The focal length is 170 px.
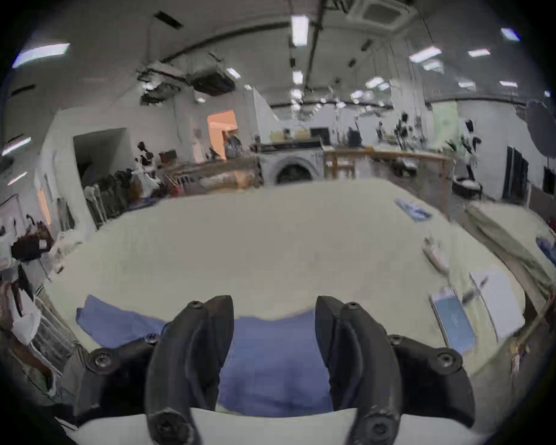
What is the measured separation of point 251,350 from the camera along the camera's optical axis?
236 mm

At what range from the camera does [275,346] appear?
0.239 m

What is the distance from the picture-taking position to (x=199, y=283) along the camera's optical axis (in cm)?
39.2

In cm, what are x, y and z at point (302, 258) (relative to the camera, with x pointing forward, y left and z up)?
(44.7, -6.4, -9.5)

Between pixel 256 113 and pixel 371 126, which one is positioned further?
pixel 371 126

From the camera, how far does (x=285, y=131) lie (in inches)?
282.56

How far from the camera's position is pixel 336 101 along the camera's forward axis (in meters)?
6.579

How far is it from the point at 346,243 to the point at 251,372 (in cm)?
40.7

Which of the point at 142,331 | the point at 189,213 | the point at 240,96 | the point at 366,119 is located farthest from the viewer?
the point at 366,119

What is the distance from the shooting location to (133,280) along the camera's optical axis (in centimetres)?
39.2

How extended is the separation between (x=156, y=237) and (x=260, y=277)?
549 millimetres

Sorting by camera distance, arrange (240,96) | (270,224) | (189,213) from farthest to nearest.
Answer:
(240,96), (189,213), (270,224)

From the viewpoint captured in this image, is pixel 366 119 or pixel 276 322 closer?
pixel 276 322

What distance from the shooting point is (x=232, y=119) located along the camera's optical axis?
18.541 ft

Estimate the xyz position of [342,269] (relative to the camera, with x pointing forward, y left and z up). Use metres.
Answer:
(0.387, -0.155, -0.112)

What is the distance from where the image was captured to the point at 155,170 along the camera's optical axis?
332.8cm

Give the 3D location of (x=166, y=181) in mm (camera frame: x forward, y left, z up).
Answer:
(4133, 3155, 1174)

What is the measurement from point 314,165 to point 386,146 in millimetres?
960

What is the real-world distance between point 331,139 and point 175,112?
22.669 ft

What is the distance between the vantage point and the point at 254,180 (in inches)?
79.55

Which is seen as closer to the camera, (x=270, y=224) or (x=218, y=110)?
(x=270, y=224)

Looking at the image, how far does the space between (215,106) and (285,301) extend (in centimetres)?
729.2

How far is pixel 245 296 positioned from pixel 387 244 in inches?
16.28
